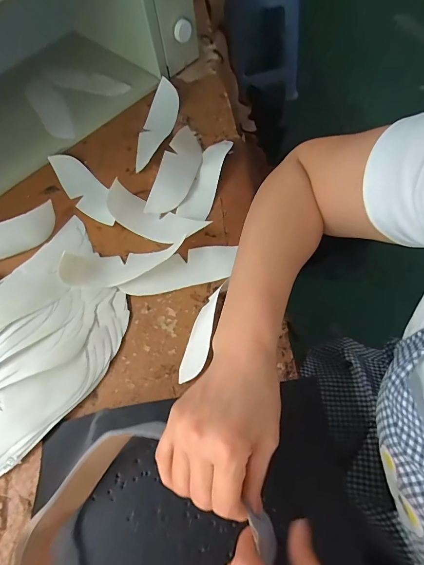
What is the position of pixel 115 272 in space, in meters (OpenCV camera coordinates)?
(-0.136, -0.014, 0.476)

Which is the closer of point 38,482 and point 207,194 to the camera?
point 38,482

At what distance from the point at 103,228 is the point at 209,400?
0.36 meters

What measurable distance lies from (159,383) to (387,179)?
322 mm

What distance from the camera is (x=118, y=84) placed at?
634 millimetres

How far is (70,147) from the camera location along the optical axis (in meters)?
0.61

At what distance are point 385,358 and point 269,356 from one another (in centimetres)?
29.6

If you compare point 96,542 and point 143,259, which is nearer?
point 96,542

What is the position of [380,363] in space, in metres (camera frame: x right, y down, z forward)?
(0.247, 0.118, 0.493)

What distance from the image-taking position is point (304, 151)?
0.35m

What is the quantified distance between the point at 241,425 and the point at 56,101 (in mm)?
666

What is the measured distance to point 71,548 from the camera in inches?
12.81

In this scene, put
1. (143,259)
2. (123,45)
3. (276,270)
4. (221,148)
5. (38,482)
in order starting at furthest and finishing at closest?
(123,45) > (221,148) > (143,259) > (38,482) > (276,270)

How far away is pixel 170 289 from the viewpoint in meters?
0.47

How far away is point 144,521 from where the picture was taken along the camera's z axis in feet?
1.09

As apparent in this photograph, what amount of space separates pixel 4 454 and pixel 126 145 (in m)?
0.49

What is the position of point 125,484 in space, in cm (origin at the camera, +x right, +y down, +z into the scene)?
(-8.9, 20.8, 34.6)

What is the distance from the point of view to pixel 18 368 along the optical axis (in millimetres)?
383

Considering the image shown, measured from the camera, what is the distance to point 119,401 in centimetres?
40.4

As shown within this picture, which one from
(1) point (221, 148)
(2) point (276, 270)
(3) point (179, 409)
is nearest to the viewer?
(3) point (179, 409)

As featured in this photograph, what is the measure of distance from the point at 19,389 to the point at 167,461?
22.0 centimetres

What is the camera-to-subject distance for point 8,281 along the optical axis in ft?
1.52

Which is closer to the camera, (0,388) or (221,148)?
(0,388)
